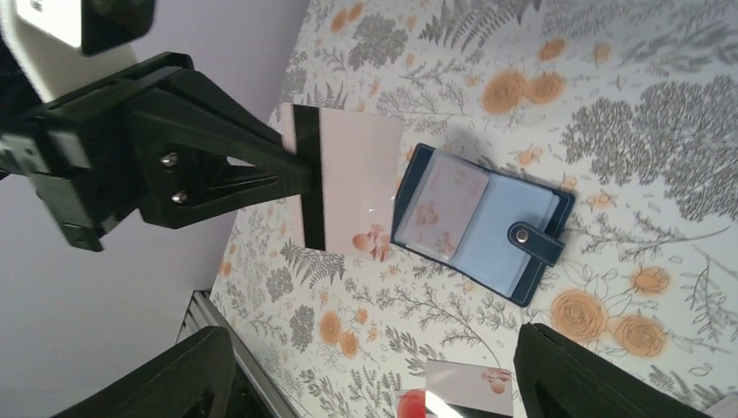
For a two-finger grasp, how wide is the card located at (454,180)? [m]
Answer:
0.058
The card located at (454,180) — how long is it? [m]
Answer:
0.093
